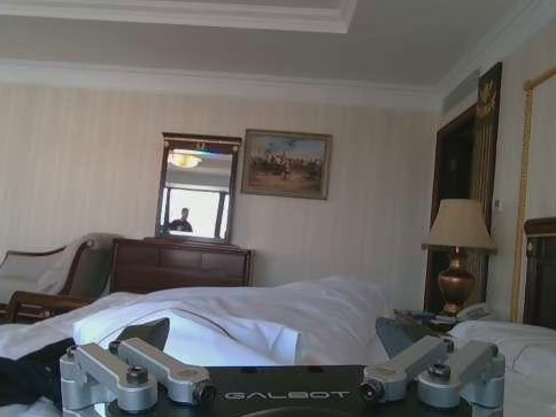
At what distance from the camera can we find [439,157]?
4092 millimetres

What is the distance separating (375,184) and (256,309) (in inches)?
125.79

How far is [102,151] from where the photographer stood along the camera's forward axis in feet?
13.925

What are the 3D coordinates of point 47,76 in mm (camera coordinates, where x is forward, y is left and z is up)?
(4295, 2245, 1290)

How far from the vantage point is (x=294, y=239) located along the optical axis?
4178 millimetres

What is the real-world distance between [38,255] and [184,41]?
7.762 ft

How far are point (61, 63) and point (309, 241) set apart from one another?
9.490 feet

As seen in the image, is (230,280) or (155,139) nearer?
(230,280)

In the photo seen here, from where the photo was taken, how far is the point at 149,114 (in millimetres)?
4275

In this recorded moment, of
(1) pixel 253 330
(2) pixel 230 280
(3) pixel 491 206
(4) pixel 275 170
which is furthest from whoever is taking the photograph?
(4) pixel 275 170

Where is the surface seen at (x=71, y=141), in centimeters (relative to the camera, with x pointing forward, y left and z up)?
(424.8, 198.6, 64.3)

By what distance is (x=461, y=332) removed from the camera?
211.5 cm

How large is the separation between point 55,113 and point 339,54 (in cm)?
271.7

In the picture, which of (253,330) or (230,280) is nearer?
(253,330)

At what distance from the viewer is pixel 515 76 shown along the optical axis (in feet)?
9.466

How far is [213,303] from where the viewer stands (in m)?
1.148

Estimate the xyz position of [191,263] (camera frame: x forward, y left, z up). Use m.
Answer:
(3.689, 0.719, -0.455)

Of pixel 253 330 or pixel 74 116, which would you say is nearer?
pixel 253 330

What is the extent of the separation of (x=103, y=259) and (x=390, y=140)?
9.087 ft

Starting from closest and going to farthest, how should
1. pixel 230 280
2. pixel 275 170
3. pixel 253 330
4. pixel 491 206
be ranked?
1. pixel 253 330
2. pixel 491 206
3. pixel 230 280
4. pixel 275 170

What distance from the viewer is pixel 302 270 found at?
415.3cm

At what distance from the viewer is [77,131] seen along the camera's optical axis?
4.257 meters

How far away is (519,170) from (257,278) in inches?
90.66
